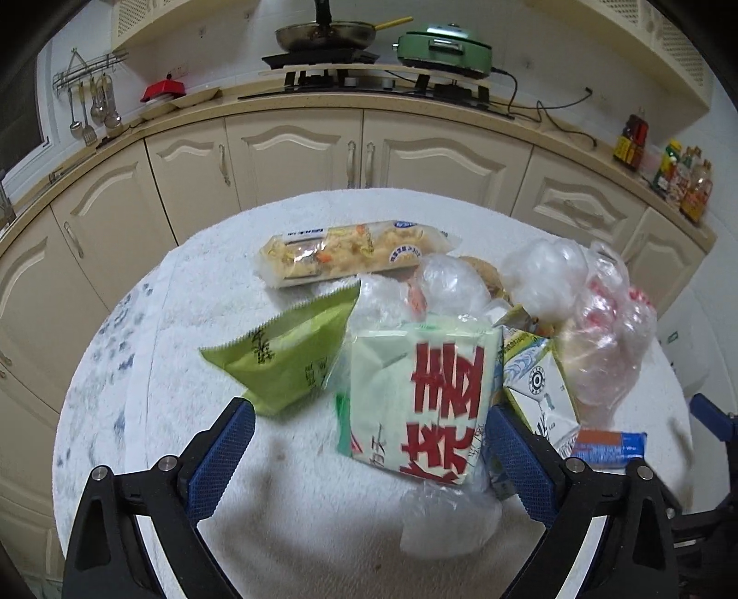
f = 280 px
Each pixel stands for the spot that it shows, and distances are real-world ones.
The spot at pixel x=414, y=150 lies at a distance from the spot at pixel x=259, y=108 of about 366 mm.
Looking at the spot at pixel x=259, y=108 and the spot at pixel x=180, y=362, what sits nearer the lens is the spot at pixel x=180, y=362.
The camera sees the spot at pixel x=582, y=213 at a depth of 496 mm.
